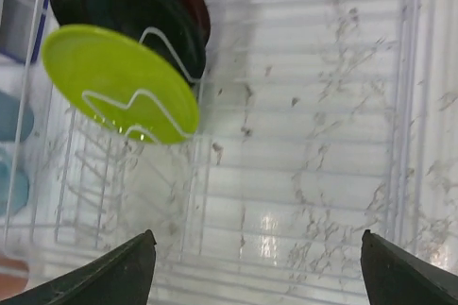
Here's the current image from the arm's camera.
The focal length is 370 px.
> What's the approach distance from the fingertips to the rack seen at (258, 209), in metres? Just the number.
0.148
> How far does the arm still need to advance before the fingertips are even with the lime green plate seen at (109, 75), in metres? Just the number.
0.217
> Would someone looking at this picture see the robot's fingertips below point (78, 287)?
no
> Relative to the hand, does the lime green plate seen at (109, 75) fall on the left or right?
left
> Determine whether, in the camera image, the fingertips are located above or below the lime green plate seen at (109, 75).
below
